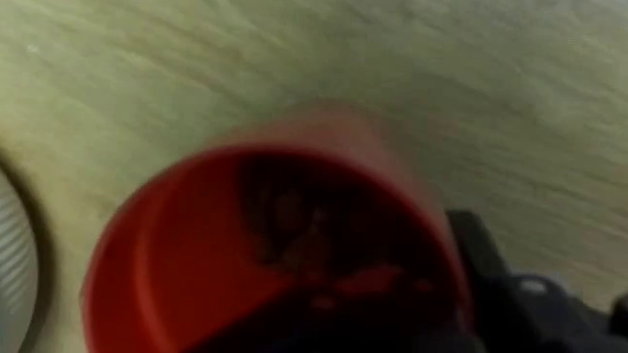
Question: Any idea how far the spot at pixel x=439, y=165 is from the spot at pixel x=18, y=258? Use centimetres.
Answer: Around 16 cm.

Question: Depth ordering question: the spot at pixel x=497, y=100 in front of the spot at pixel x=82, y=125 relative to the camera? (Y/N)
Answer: Y.

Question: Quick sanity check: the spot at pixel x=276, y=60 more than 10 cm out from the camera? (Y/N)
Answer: Y.

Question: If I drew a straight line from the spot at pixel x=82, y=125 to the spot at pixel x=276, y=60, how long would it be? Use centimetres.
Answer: Around 9 cm.

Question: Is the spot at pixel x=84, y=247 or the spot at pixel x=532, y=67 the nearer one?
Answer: The spot at pixel x=532, y=67.

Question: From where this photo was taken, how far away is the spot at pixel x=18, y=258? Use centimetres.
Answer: Around 26 cm.

